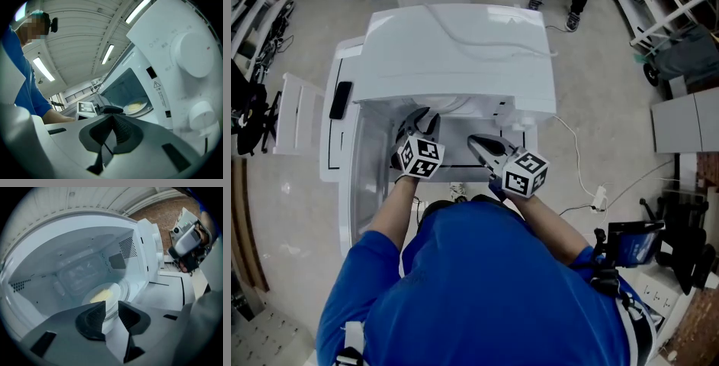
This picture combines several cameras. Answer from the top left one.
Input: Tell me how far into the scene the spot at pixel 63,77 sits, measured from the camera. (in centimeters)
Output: Roughly 205.6 centimeters.
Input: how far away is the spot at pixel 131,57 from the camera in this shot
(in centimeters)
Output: Estimated at 9.8 centimeters.
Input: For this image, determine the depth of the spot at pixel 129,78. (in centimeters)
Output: 41.1 centimeters or so.
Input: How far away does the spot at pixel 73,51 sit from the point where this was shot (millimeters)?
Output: Around 1366 millimeters.
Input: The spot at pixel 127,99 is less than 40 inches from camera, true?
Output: Yep.
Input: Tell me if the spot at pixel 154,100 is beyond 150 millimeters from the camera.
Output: Nope.
